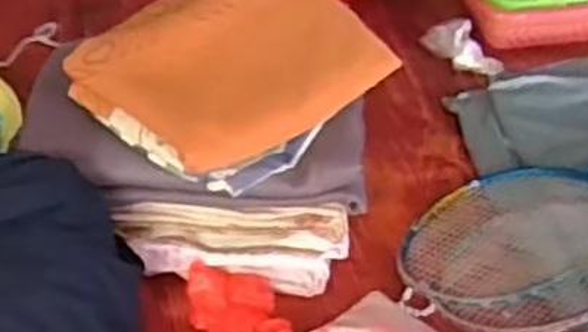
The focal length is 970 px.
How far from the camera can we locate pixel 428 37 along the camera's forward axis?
124.9 cm

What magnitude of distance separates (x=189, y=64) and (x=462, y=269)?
334 mm

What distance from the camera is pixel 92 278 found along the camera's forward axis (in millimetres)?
829

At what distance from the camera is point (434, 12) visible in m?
1.334

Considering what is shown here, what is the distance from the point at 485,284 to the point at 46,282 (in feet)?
1.384

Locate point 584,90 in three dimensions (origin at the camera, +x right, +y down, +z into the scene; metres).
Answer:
(0.329, -0.086, 1.153)

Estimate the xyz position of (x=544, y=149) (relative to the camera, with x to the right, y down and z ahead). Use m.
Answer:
(0.273, -0.018, 1.104)

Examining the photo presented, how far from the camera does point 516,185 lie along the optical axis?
40.65 inches

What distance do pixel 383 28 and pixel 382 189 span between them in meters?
0.293

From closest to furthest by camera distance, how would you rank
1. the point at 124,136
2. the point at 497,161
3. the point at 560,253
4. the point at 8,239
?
the point at 8,239 → the point at 124,136 → the point at 560,253 → the point at 497,161

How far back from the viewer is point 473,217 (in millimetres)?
1027

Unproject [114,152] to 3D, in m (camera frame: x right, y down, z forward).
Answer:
(-0.165, -0.012, 0.882)

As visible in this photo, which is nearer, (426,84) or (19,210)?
(19,210)

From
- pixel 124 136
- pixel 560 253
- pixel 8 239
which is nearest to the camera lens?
pixel 8 239

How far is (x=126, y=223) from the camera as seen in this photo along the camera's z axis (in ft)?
3.043

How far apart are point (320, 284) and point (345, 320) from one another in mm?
52

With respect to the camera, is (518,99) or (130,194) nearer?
(130,194)

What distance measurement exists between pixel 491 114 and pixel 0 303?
0.614m

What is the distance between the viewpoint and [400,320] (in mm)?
895

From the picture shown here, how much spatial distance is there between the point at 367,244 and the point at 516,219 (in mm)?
153

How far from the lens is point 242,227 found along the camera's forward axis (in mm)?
937

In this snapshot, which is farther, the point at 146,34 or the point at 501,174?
the point at 501,174

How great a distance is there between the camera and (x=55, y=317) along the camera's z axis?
2.645ft
